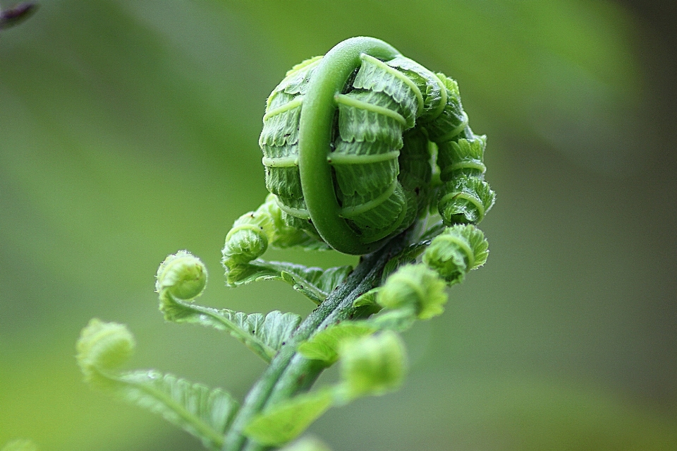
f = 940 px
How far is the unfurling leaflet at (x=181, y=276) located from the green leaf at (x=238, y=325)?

1.1 cm

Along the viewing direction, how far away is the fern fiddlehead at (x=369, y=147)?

12.3 cm

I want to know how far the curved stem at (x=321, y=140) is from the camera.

12.3 cm

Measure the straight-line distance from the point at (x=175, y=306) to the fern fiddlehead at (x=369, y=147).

3.4 cm

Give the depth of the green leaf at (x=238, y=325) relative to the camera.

12.9 cm

